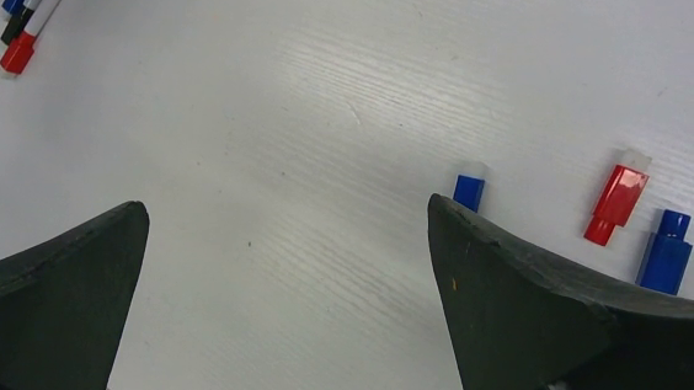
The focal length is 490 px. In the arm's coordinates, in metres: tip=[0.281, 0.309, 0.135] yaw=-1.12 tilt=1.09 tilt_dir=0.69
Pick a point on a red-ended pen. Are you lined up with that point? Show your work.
Red-ended pen: pixel (14, 60)
Going straight down, the gripper lands at: (380, 217)
Offset right in the picture: about -0.272 m
Offset up in the picture: about 0.120 m
Picture right, in the arm's axes = (cos(yaw), sin(yaw)) = (cos(-1.12), sin(-1.12)) = (0.436, -0.900)
Picture up, in the arm's axes = (-sin(yaw), cos(yaw)) = (0.900, 0.436)
Move = offset right * picture right + offset up * picture up = -0.272 * (0.436, -0.900) + 0.120 * (0.900, 0.436) = (-0.011, 0.297) m
New position = tip + move = (0.281, 0.309) + (-0.011, 0.297) = (0.270, 0.606) m
Length of the move = sqrt((-0.011)^2 + 0.297^2) = 0.297 m
Lined up (within 0.02 m)? 0.297 >= 0.02, so no
